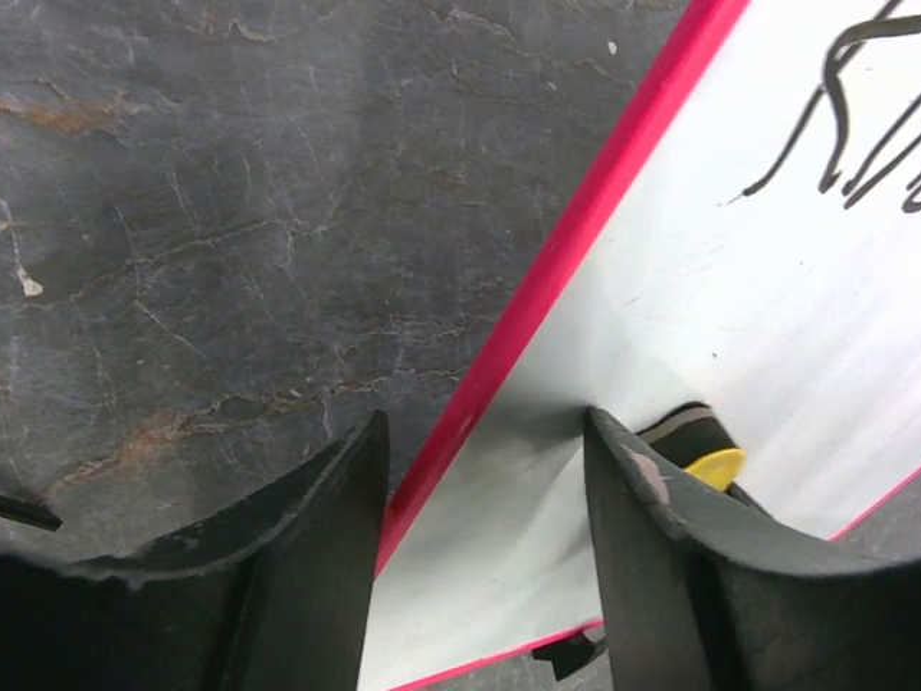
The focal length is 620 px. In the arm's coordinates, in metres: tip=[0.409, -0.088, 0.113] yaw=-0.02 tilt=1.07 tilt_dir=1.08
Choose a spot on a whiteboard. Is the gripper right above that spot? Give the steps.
Whiteboard: at (826, 281)
Going straight down, the gripper lands at: (483, 425)
Gap right in the picture ≈ 0.065 m
Gap up in the picture ≈ 0.034 m
Picture right, in the arm's axes = (cos(yaw), sin(yaw)) = (cos(-0.02), sin(-0.02)) = (1.000, -0.020)
Picture up, in the arm's axes = (-sin(yaw), cos(yaw)) = (0.020, 1.000)
Move = gap right · picture right + gap up · picture up = 0.065 · (1.000, -0.020) + 0.034 · (0.020, 1.000) = (0.066, 0.033) m
New position = tip + move = (0.409, -0.088) + (0.066, 0.033) = (0.475, -0.055) m
Length of the move = √(0.066² + 0.033²) = 0.074 m
Lined up (within 0.02 m)? 0.074 ≥ 0.02, so no
